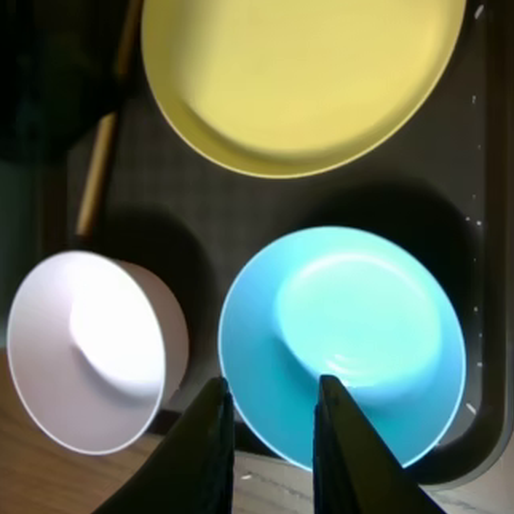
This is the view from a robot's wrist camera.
fingertip-to-yellow plate near [300, 34] lateral offset = 2 cm to the right.
the yellow plate near [300, 34] depth (from camera) = 29 cm.
